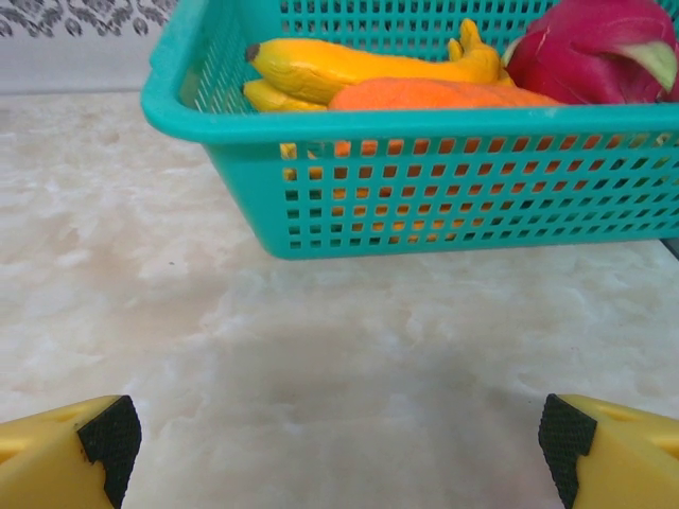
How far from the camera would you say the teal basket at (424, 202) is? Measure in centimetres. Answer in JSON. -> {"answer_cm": 20.0}
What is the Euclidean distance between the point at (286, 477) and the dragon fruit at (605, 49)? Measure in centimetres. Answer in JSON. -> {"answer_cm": 29.7}
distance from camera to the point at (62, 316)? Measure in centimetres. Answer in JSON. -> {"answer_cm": 21.1}
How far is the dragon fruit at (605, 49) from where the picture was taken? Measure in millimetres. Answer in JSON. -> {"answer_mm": 253}
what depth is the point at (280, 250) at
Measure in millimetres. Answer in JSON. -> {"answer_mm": 231}
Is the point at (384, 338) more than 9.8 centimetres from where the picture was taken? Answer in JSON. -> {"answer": true}
